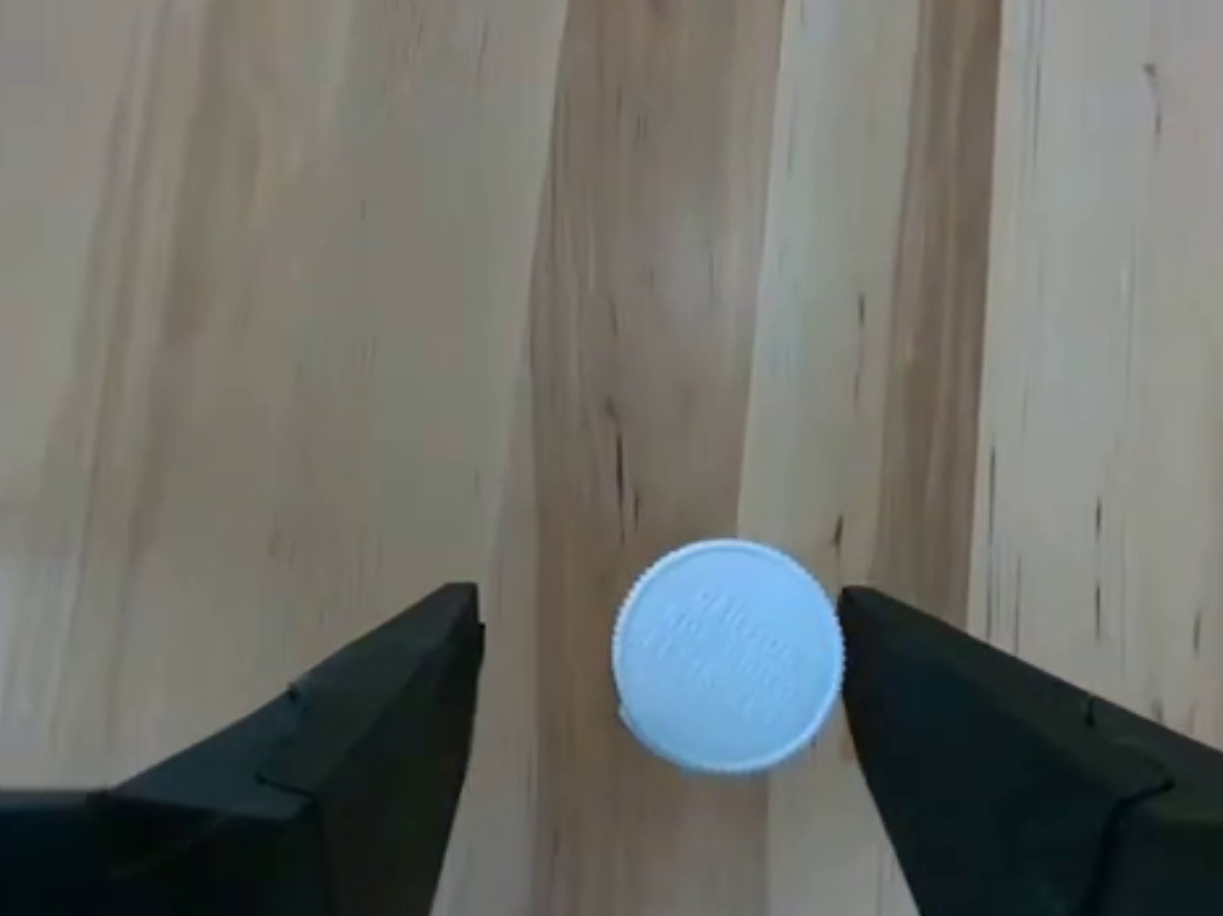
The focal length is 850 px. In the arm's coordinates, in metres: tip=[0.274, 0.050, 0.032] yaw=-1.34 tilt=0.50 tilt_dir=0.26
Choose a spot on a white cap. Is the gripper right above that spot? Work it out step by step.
White cap: at (728, 631)
Spot straight below the gripper: (674, 628)
Error right in the image ≈ 0.005 m
Error up in the image ≈ 0.001 m
Image right, in the arm's axes = (cos(yaw), sin(yaw)) = (cos(-1.34), sin(-1.34)) = (0.229, -0.973)
Image up, in the arm's axes = (-sin(yaw), cos(yaw)) = (0.973, 0.229)
Move = error right × image right + error up × image up = 0.005 × (0.229, -0.973) + 0.001 × (0.973, 0.229) = (0.002, -0.005) m
New position = tip + move = (0.274, 0.050) + (0.002, -0.005) = (0.276, 0.045) m
Distance to move = √(0.002² + (-0.005)²) = 0.005 m
Lined up (within 0.02 m)? 0.005 < 0.02, so yes
